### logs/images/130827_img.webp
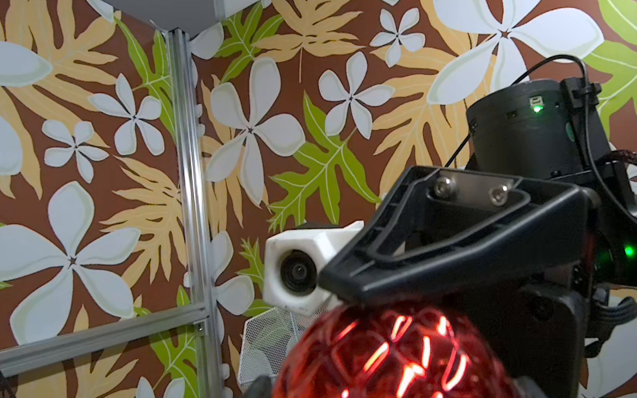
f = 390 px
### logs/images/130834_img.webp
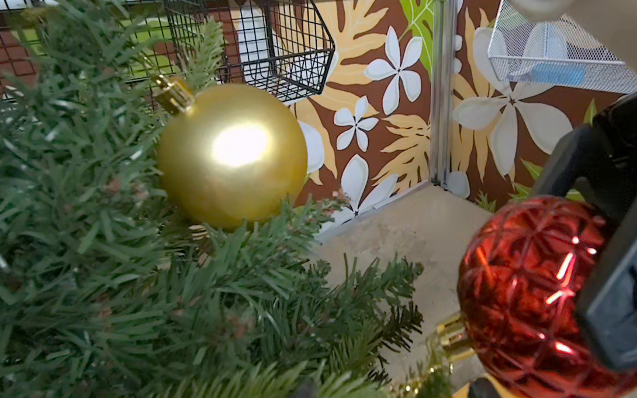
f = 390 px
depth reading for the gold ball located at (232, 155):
14.9cm
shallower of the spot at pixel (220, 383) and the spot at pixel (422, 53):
the spot at pixel (220, 383)
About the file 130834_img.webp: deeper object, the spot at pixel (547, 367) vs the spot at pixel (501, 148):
the spot at pixel (501, 148)
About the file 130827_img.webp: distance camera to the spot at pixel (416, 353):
7.5cm
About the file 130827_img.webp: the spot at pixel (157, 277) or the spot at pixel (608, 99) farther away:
the spot at pixel (157, 277)
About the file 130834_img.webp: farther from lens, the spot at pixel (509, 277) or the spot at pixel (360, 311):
the spot at pixel (360, 311)
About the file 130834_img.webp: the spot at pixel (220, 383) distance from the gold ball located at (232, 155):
7.0cm
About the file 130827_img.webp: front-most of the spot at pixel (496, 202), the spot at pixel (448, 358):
the spot at pixel (448, 358)
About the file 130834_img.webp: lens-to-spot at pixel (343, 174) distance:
72.0cm
